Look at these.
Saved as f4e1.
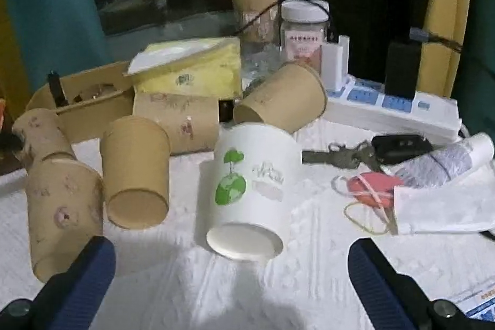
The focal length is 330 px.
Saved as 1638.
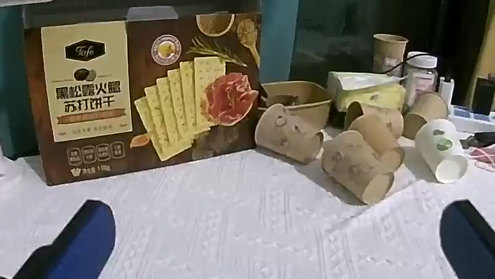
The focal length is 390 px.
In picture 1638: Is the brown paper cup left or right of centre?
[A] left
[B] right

[B] right

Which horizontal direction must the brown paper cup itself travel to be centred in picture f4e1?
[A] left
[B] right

[B] right

